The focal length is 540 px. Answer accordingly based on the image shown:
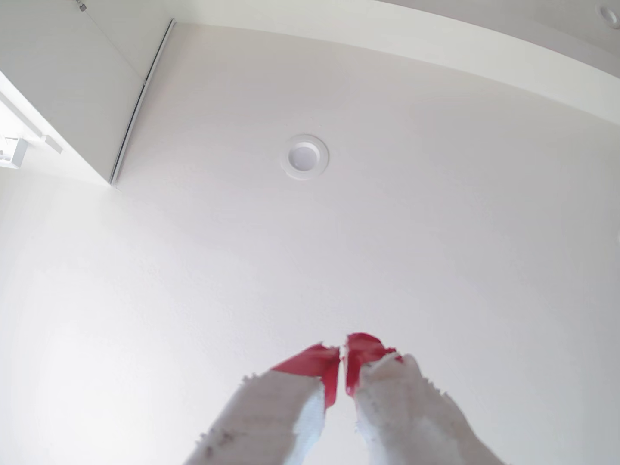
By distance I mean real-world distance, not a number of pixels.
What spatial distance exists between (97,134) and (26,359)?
49.7cm

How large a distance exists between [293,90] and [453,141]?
34.4 centimetres

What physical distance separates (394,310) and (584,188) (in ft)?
1.655

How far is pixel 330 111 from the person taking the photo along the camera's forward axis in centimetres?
105.7

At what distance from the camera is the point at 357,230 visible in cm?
99.2

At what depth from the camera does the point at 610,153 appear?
1023mm

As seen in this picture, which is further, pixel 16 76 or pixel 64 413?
pixel 64 413

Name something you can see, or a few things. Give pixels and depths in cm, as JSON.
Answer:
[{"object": "white ceiling", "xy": [266, 268], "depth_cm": 98.0}]

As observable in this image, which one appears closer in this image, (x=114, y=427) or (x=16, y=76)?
(x=16, y=76)

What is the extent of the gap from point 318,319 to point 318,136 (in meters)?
0.360

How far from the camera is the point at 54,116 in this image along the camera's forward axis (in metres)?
0.778

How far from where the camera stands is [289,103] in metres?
1.064

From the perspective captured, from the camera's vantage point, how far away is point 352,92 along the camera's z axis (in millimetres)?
1068

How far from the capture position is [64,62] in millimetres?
760

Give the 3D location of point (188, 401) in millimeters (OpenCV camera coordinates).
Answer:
(-224, 314, 924)

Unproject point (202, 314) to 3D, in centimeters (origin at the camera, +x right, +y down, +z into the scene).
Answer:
(-19.9, 15.3, 96.2)

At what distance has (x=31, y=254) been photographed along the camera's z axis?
1.005 meters
